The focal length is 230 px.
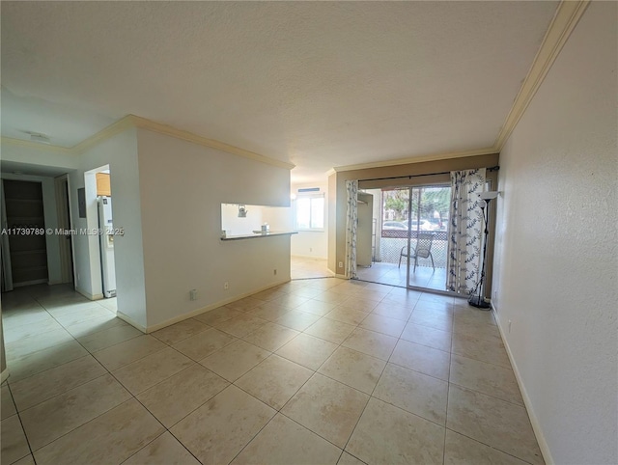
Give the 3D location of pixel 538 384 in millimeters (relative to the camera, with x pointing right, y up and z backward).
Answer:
(1528, -1013, -1538)

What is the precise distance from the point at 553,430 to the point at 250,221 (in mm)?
5645

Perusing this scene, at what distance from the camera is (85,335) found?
2.73 metres

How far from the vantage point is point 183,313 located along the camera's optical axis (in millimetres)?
3117

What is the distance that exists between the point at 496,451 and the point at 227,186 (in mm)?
3855

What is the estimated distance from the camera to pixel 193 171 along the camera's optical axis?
10.3ft

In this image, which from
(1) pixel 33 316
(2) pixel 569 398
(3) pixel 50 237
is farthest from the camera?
(3) pixel 50 237

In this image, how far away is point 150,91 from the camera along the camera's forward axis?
2029mm

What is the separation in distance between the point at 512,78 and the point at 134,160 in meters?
3.71

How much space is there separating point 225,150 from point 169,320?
2.50m

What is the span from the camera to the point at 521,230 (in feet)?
6.90

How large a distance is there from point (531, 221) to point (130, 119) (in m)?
3.97

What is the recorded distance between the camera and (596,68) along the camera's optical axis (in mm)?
1051

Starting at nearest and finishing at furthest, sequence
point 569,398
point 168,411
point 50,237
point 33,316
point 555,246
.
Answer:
point 569,398 → point 555,246 → point 168,411 → point 33,316 → point 50,237

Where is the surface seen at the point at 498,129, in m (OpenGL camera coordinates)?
(2.39, 1.30, -2.91)

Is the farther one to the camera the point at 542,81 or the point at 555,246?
the point at 542,81

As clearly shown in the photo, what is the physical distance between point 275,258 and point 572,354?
404 centimetres

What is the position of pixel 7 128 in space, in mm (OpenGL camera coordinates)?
(-3727, 1282, -2852)

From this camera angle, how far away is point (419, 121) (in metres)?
2.65

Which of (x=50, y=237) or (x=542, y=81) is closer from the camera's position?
(x=542, y=81)

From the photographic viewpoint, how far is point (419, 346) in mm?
2518

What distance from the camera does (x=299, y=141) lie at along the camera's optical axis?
11.1 feet

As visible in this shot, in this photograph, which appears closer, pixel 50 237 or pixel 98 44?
pixel 98 44
